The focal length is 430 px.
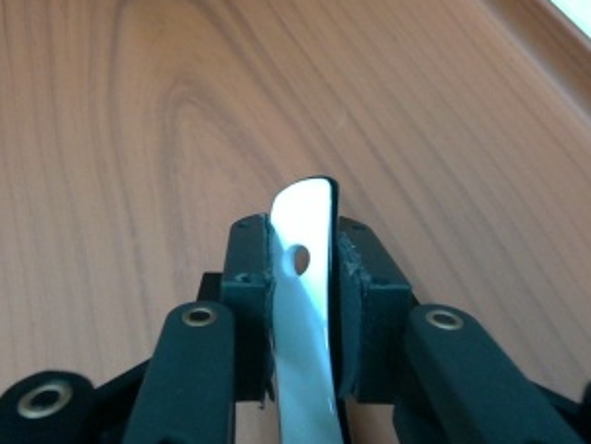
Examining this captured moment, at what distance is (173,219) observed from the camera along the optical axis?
0.13m

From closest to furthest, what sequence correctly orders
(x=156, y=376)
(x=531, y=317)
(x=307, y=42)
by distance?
(x=156, y=376) < (x=531, y=317) < (x=307, y=42)

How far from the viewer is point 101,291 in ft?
0.40

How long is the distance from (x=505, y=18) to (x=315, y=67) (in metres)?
0.07

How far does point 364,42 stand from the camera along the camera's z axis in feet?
0.51

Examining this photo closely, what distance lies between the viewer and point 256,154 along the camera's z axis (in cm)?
13.8

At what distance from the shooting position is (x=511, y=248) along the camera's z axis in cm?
12.1

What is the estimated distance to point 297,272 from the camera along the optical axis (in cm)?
8.2

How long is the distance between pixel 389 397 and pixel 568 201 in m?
0.09

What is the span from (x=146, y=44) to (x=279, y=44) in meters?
0.05

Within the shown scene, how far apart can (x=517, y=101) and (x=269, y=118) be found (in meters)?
0.08

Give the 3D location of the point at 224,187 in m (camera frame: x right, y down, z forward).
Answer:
(-0.023, -0.011, 0.133)

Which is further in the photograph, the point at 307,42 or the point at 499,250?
the point at 307,42

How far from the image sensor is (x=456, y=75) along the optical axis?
0.15 m

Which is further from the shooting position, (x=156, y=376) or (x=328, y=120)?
(x=328, y=120)

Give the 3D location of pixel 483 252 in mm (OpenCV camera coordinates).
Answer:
(51, 8, 121)

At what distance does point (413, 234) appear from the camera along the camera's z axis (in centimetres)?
12.4

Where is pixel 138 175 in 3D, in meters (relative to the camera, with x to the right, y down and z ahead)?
(-0.052, -0.015, 0.137)

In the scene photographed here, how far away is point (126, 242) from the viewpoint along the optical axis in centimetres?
12.8

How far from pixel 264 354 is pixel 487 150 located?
0.10 meters

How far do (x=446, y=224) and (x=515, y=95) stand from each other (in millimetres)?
52

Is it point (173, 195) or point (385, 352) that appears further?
point (173, 195)

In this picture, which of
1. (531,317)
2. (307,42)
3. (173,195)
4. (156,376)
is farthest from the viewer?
(307,42)
